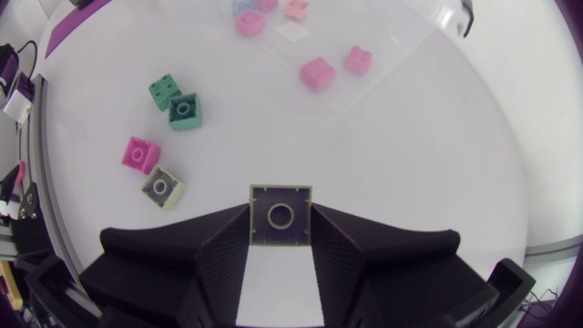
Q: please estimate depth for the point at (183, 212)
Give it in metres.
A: I'd estimate 0.177 m.
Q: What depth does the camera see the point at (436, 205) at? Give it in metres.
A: Estimated at 0.214 m.
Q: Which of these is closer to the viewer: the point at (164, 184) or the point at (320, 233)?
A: That would be the point at (320, 233).
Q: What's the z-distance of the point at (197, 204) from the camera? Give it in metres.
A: Its depth is about 0.182 m.
